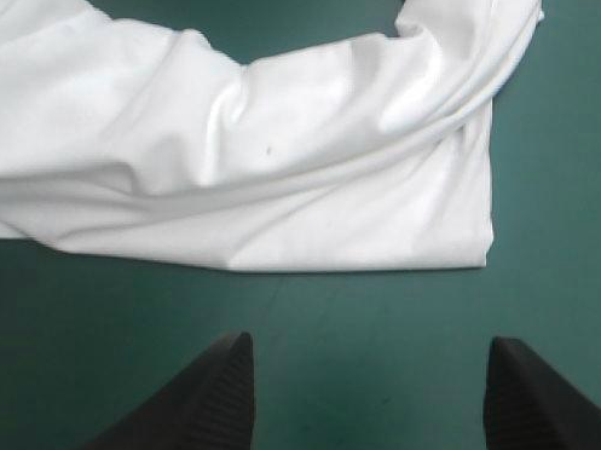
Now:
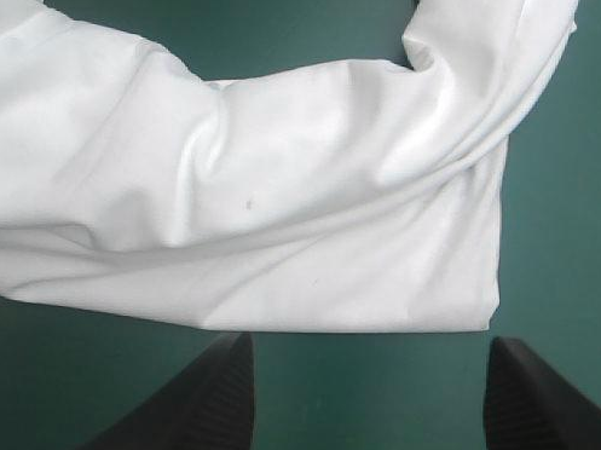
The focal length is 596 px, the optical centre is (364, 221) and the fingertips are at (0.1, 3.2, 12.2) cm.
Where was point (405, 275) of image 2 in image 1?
[408, 217]
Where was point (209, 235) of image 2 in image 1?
[235, 176]
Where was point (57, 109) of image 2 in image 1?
[102, 82]
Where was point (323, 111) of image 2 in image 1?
[330, 76]
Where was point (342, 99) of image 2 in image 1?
[346, 65]
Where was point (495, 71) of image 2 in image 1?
[475, 39]
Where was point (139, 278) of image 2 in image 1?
[171, 227]
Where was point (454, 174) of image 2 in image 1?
[446, 132]
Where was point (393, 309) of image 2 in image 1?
[399, 246]
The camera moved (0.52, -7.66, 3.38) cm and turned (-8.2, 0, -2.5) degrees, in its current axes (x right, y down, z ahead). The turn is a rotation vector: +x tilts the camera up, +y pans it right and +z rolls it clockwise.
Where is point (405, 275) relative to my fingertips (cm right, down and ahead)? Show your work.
Same point in image 1: (408, 217)
Lens distortion: small
Corrected for the turn = (408, 217) rotated by (8.2, 0, 2.5) degrees = (410, 133)
Parallax in y = 133 − 275 = -142 px
Pixels from centre = 133 − 221 = -88 px
Depth = (focal length × move down − pixels from centre × move ahead) / parallax = (596 × (-7.66) − (-88) × 3.38) / (-142) = (-4565.36 − (-297.44)) / (-142) = -4267.92 / (-142) = 30.1 cm
Right of the camera = (x − centre x) × depth / focal length = (405 − 364) × 30.1 / 596 = 2.1 cm
Down from the camera = (y − centre y) × depth / focal length = (275 − 221) × 30.1 / 596 = 2.7 cm
From the fingertips = (right, down, depth) − fingertips = (2.1, 2.7, 30.1) − (0.1, 3.2, 12.2) = (2.0, -0.5, 17.9) cm
If I closed now, would that point be between the fingertips? no
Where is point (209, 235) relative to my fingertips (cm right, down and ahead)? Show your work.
Same point in image 1: (235, 176)
Lens distortion: small
Corrected for the turn = (235, 176) rotated by (8.2, 0, 2.5) degrees = (236, 83)
Parallax in y = 83 − 235 = -152 px
Pixels from centre = 83 − 221 = -138 px
Depth = (focal length × move down − pixels from centre × move ahead) / parallax = (596 × (-7.66) − (-138) × 3.38) / (-152) = (-4565.36 − (-466.44)) / (-152) = -4098.92 / (-152) = 27.0 cm
Right of the camera = (x − centre x) × depth / focal length = (209 − 364) × 27.0 / 596 = -7.0 cm
Down from the camera = (y − centre y) × depth / focal length = (235 − 221) × 27.0 / 596 = 0.6 cm
From the fingertips = (right, down, depth) − fingertips = (-7.0, 0.6, 27.0) − (0.1, 3.2, 12.2) = (-7.1, -2.6, 14.8) cm
If I closed now, would that point be between the fingertips? no
